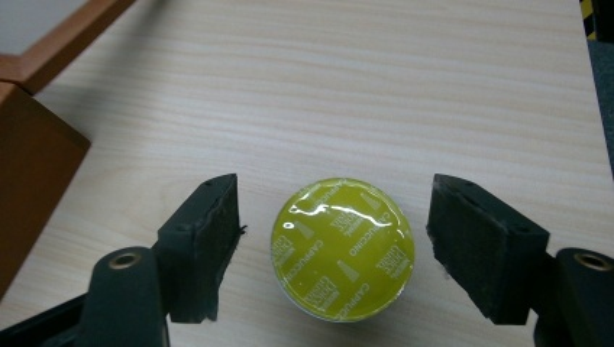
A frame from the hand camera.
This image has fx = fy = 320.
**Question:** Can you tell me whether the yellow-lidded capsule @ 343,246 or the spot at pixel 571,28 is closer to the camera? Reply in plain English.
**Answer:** The yellow-lidded capsule @ 343,246 sits closer.

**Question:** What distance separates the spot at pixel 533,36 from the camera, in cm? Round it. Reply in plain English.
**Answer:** About 20 cm from the camera.

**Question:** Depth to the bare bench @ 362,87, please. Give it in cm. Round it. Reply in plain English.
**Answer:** Estimated at 19 cm.

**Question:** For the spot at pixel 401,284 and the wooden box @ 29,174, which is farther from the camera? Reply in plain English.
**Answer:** The wooden box @ 29,174 is more distant.

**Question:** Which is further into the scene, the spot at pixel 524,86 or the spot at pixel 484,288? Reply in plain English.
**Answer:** The spot at pixel 524,86, by depth.

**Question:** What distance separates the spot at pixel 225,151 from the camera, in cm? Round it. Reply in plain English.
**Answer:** I'd estimate 18 cm.

